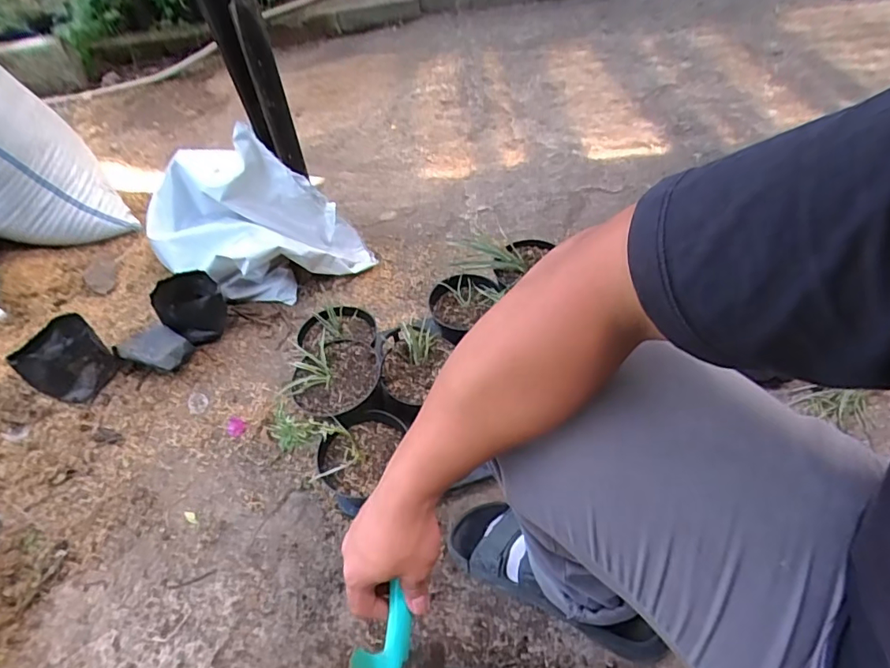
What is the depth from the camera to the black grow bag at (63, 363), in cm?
89.1
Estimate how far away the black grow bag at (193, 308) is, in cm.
97.6
